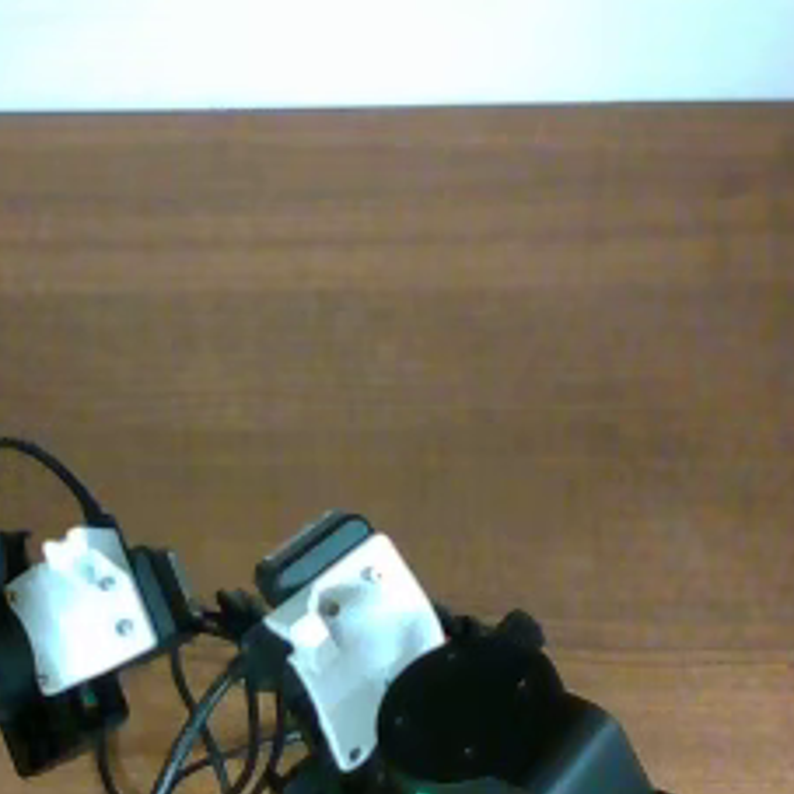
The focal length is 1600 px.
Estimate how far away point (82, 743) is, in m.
0.680
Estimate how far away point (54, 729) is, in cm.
69.7
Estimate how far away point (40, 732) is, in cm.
70.7
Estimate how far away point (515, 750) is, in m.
0.451
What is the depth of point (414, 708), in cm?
47.8
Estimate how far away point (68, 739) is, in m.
0.689
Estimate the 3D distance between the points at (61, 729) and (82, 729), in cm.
1.6
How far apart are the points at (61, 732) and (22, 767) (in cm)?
4.2
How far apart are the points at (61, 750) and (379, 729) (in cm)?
24.4
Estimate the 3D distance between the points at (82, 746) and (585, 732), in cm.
28.3
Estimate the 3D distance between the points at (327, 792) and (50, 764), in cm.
16.6
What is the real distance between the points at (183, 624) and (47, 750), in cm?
9.6
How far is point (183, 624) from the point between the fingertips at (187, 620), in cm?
1.7
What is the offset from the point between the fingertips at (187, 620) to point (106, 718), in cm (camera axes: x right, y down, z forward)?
-3.5, 4.1, -8.5
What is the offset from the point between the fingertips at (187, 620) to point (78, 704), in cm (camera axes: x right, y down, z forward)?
-4.7, 3.5, -8.8
